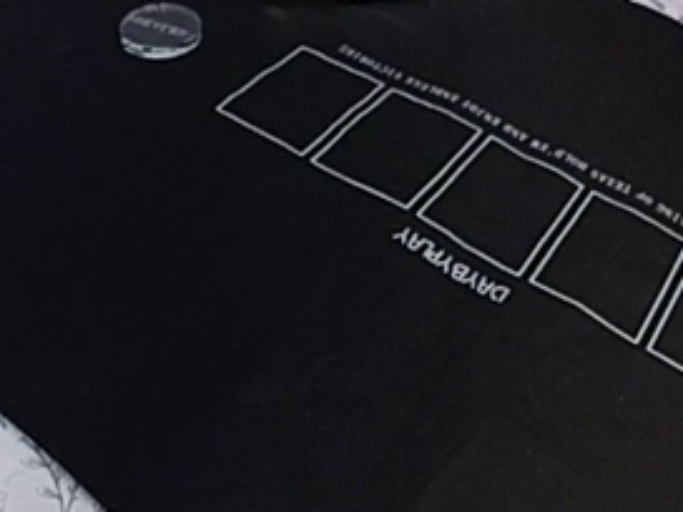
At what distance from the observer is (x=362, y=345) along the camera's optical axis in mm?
436

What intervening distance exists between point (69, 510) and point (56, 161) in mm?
233

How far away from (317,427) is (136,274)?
0.133 meters

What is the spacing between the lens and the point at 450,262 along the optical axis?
477 mm

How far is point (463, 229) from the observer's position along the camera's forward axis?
1.628 ft

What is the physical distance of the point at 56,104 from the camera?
0.541m

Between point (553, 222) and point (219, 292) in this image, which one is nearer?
point (219, 292)

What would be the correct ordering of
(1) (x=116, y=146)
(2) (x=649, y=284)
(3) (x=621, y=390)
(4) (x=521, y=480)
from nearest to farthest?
1. (4) (x=521, y=480)
2. (3) (x=621, y=390)
3. (2) (x=649, y=284)
4. (1) (x=116, y=146)

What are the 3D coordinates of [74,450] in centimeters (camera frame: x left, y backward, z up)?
(12.3, -37.8, -9.1)

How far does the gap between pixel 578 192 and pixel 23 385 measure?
34.6 centimetres

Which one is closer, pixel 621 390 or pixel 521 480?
pixel 521 480

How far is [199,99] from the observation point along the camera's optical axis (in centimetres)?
55.5

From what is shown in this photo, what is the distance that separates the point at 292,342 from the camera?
1.418ft

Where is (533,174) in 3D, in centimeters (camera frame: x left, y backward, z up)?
(-12.2, -53.2, 5.1)

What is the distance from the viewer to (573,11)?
67.1 cm

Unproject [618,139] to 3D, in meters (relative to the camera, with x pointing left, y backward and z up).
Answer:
(-0.191, -0.564, 0.078)

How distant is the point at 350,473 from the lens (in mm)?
387

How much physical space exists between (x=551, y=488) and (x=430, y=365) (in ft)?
0.289

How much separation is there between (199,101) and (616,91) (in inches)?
11.84

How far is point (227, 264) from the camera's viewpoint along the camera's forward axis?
463 mm

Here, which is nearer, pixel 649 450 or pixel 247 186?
pixel 649 450

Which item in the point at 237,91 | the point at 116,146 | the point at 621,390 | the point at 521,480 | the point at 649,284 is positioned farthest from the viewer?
the point at 237,91

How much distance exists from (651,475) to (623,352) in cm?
7.4
